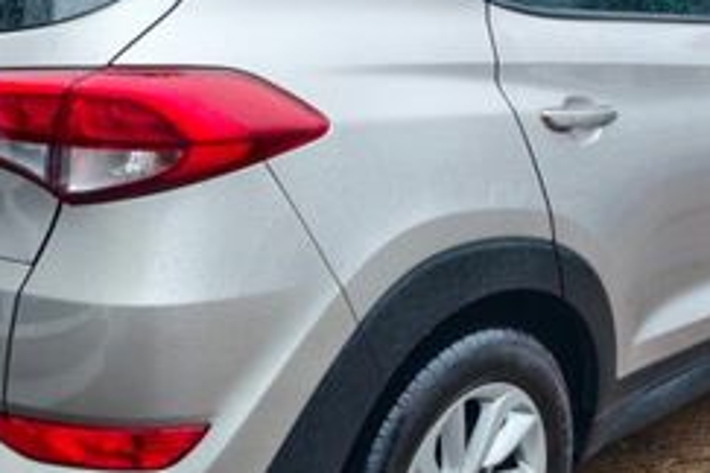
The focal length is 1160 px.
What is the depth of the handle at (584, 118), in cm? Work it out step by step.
Edges: (540, 116), (618, 116)
Real size ≈ 13.7 cm
Size in the image = 618 - 540 = 78 px
Depth = focal length * real size / size in the image = 1160 * 13.7 / 78 = 203.7 cm
